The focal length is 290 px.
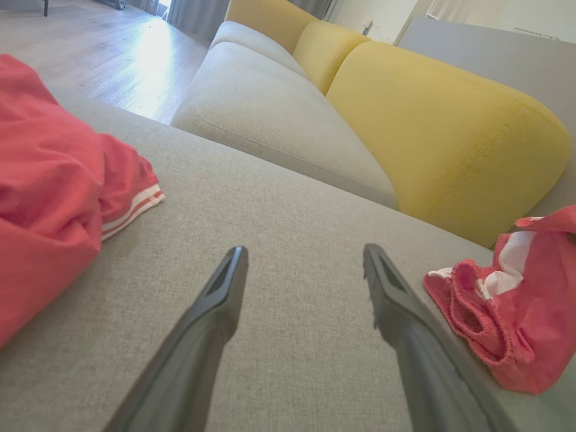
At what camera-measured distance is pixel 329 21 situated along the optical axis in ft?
9.959

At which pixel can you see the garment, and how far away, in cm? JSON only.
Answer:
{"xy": [537, 300], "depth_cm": 26.2}

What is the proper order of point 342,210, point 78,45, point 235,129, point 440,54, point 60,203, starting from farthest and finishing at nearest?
1. point 78,45
2. point 440,54
3. point 235,129
4. point 342,210
5. point 60,203

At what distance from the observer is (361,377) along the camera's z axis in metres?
0.205

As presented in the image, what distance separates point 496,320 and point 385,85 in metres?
1.009

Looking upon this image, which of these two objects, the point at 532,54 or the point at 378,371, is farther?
the point at 532,54

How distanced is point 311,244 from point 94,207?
19.1 centimetres

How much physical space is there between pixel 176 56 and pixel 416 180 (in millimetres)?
2115

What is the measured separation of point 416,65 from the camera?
976mm

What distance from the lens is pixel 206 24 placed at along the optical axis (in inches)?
126.11

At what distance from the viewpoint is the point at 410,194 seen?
0.785 m

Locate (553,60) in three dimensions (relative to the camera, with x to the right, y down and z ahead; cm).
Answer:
(81.0, -47.9, 83.9)

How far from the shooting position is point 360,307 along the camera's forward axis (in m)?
0.258

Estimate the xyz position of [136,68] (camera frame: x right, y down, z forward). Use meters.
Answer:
(-0.818, -0.800, 1.635)

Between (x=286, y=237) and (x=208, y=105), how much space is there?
44.8 centimetres

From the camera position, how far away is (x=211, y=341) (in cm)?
7.1

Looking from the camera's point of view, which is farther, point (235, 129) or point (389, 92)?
point (389, 92)

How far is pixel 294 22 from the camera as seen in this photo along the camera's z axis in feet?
8.216
